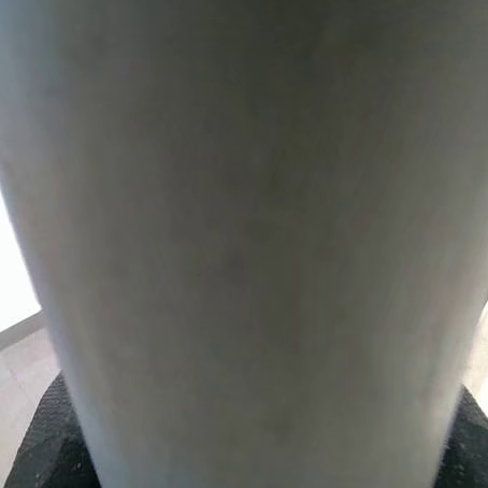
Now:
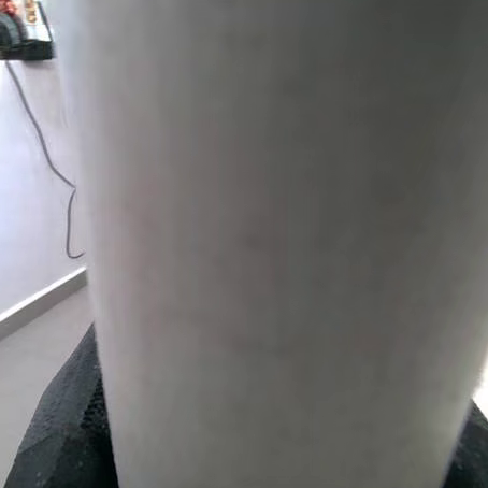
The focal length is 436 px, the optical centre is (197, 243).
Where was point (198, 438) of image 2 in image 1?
out of view
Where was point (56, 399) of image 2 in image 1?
on the gripper
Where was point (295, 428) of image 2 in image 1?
out of view
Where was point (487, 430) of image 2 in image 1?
on the gripper
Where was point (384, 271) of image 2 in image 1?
out of view
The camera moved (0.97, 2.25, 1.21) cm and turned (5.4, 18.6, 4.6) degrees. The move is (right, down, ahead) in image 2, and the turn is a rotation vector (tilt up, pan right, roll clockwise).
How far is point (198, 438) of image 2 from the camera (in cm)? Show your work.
Same point in image 1: out of view, so can't triangulate
Depth: about 6.0 cm
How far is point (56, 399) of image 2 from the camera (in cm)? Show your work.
Same point in image 1: it moves with the camera, so can't triangulate
Depth: about 6.7 cm
